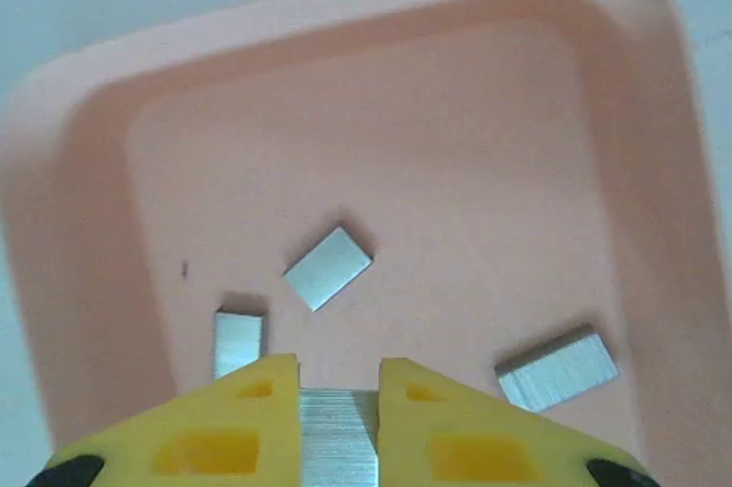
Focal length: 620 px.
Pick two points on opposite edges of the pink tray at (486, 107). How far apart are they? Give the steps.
True size: about 12.9 cm
Opposite edges: (31, 347), (714, 232)
Size in pixels = sqrt((714 - 31)^2 + (347 - 232)^2) = 693 px
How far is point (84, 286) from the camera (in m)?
0.14
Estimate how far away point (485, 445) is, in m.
0.07
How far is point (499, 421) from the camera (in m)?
0.07
